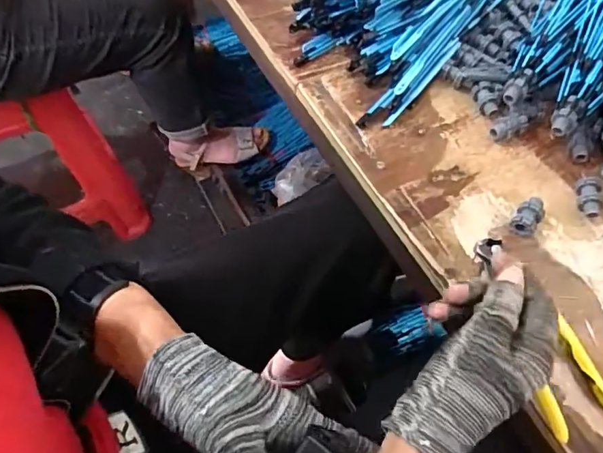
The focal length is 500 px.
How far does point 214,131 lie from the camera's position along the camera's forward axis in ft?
4.006

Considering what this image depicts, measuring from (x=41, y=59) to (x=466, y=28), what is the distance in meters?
0.643

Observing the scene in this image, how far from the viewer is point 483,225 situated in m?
0.454

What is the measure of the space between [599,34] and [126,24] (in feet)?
2.238

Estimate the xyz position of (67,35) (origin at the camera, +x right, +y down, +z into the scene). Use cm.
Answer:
(-35.2, -28.9, 78.6)

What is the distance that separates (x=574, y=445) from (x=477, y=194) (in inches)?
8.96

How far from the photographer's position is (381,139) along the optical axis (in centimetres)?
49.9

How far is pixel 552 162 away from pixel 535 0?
0.232 meters

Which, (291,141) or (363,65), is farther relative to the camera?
(291,141)

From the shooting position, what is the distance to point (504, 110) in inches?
20.08

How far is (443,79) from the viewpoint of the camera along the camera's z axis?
53.9cm

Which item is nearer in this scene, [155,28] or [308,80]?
[308,80]

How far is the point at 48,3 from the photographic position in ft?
2.551

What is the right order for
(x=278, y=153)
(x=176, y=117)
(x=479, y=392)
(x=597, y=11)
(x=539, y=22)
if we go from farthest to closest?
(x=278, y=153)
(x=176, y=117)
(x=539, y=22)
(x=597, y=11)
(x=479, y=392)

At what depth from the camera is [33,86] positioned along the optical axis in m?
0.854

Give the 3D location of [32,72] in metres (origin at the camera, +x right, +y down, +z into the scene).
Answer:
(-0.425, -0.244, 0.828)

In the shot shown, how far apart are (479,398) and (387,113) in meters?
0.320

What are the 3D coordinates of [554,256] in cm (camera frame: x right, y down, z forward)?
(23.2, 2.7, 44.0)

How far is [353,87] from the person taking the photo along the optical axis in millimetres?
535

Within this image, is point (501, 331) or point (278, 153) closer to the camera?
point (501, 331)

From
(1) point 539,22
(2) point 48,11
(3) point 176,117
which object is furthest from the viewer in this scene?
(3) point 176,117

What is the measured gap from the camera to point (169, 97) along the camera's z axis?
0.977 metres

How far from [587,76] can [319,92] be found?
0.882 ft
